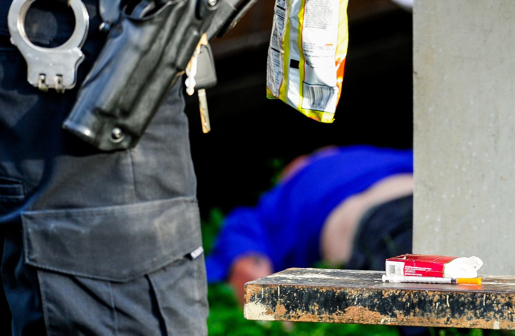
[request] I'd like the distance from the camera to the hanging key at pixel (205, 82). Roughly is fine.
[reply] 91 cm
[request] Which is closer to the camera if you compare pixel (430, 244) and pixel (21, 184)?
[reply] pixel (21, 184)
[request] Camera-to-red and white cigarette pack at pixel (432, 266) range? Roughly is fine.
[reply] 86 cm
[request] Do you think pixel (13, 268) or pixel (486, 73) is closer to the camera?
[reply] pixel (13, 268)
